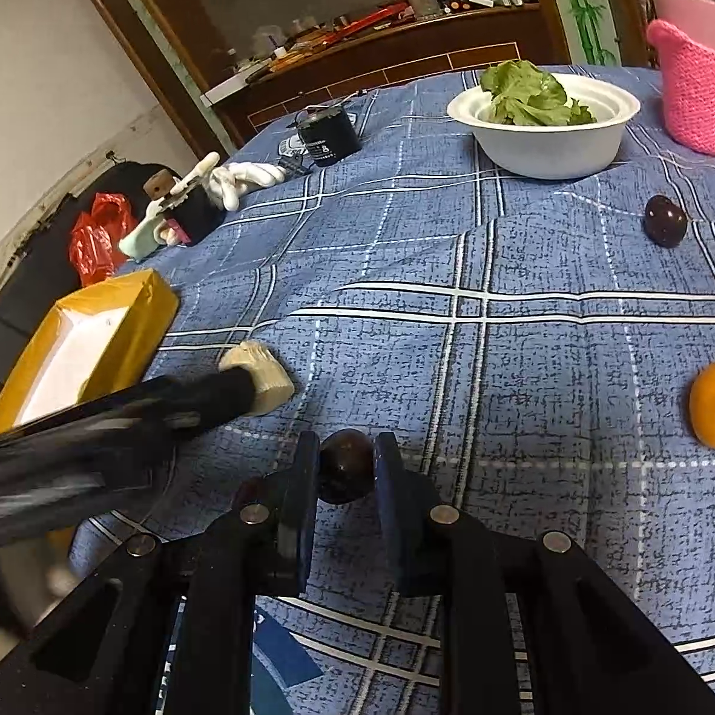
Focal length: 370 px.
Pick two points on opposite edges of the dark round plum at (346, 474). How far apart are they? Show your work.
Physical span ≈ 2.6 cm
Edge pixels: (346, 428), (346, 503)
Span in pixels = 503 - 428 = 75 px
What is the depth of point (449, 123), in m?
0.318
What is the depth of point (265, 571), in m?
0.064
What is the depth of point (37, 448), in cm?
7.0
